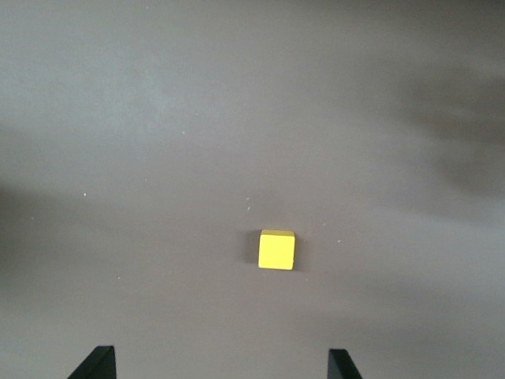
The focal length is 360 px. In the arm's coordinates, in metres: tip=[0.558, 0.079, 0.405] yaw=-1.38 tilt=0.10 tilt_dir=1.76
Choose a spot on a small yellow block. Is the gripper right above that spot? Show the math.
Small yellow block: pixel (277, 243)
Going straight down, the gripper lands at: (264, 237)
Offset right in the image ≈ 0.019 m
Offset up in the image ≈ -0.009 m
Image right, in the arm's axes = (cos(yaw), sin(yaw)) = (cos(-1.38), sin(-1.38)) = (0.190, -0.982)
Image up, in the arm's axes = (-sin(yaw), cos(yaw)) = (0.982, 0.190)
Move = offset right · image right + offset up · image up = 0.019 · (0.190, -0.982) + (-0.009) · (0.982, 0.190) = (-0.005, -0.020) m
New position = tip + move = (0.558, 0.079) + (-0.005, -0.020) = (0.553, 0.059) m
Length of the move = √((-0.005)² + (-0.020)²) = 0.021 m
Lined up (within 0.02 m)? 0.021 ≥ 0.02, so no
